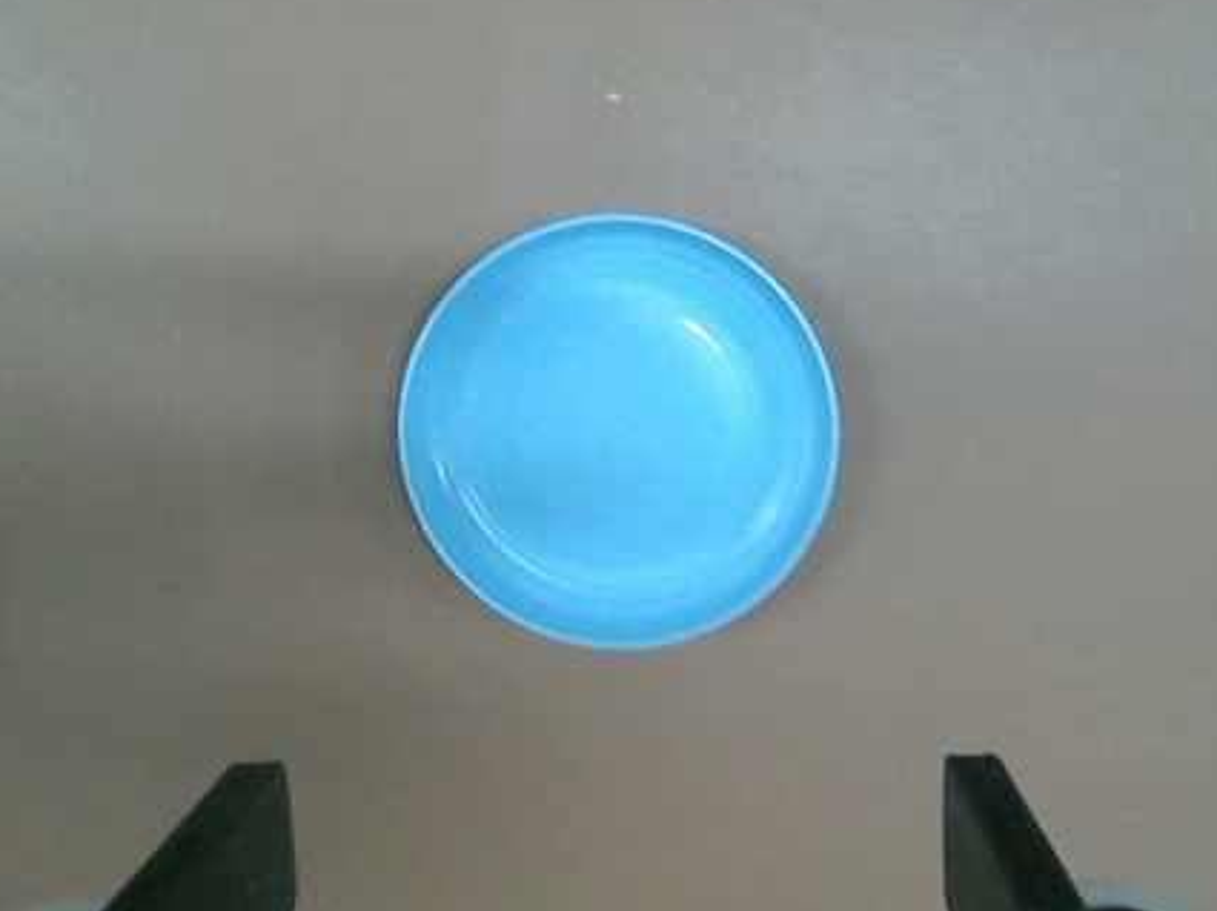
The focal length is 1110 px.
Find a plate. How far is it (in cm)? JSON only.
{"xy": [617, 405], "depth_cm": 50.9}
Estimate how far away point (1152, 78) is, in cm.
49.3
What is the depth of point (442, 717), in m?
0.541
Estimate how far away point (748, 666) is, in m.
0.534
